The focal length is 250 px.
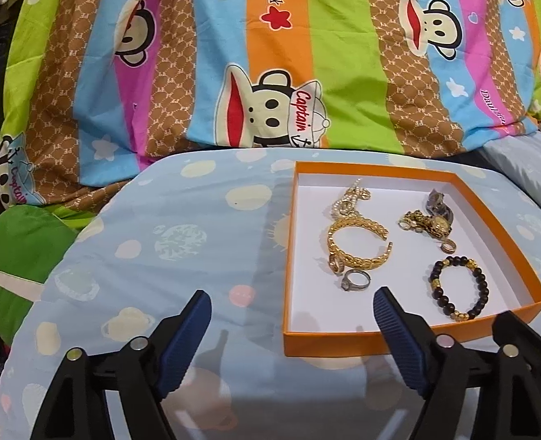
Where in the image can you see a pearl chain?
(350,198)

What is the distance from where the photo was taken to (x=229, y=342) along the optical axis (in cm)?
14.8

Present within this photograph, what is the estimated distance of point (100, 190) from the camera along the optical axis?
0.442 m

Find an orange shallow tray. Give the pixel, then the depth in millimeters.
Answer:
(332,343), 120 millimeters

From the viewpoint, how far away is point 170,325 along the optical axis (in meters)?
0.080

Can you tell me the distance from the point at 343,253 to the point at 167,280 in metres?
0.144

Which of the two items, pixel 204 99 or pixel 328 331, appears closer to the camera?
pixel 328 331

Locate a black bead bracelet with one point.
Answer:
[458, 289]

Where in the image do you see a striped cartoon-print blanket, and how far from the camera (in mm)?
[290,59], 420 mm

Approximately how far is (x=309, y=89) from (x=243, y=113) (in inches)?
5.31

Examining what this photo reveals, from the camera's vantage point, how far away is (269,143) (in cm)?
43.8

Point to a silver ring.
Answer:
(353, 281)

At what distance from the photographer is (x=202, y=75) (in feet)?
1.433

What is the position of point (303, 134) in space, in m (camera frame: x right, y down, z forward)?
(0.059, -0.157, 0.442)

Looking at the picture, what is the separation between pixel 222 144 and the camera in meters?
0.450

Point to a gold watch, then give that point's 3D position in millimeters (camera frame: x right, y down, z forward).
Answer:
(434, 223), at (158, 4, 207)

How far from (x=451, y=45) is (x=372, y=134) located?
379 millimetres

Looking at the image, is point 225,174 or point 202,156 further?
point 202,156

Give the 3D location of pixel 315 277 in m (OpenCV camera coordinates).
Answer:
(0.034, 0.043, 0.184)

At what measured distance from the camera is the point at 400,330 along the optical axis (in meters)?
0.077

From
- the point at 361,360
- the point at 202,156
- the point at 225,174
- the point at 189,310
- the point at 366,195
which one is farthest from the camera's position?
the point at 202,156

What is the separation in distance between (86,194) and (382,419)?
0.577m

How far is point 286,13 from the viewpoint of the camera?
399mm
